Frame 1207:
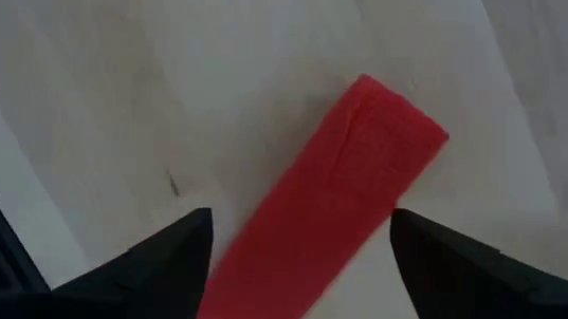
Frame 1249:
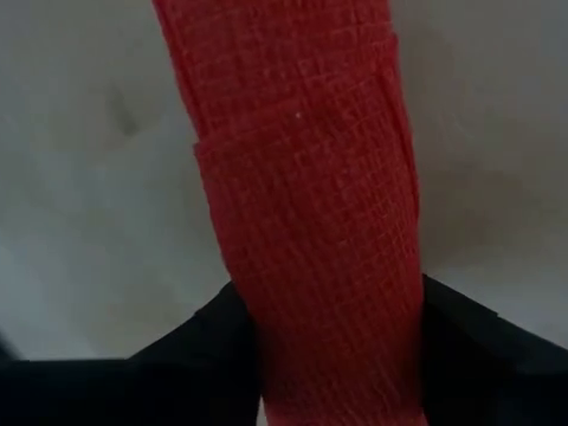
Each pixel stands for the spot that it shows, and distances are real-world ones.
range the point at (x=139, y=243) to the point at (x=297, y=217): 7.1 cm
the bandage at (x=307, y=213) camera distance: 6.5 cm
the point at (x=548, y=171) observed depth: 9.1 cm
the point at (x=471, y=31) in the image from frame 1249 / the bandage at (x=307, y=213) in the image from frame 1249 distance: 5.8 cm
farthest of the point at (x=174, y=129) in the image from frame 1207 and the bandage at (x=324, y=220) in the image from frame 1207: the point at (x=174, y=129) in the image from frame 1207
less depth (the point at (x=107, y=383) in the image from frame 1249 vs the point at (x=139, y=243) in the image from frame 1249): the point at (x=107, y=383) in the image from frame 1249
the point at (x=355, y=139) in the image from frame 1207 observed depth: 11.5 cm
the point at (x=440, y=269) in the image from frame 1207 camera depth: 8.4 cm
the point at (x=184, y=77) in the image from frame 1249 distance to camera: 6.3 cm
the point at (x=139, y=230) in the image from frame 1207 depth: 17.0 cm
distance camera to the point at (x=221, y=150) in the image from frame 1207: 15.6 cm
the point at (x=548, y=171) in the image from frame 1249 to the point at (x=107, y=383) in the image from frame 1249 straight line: 10.1 cm
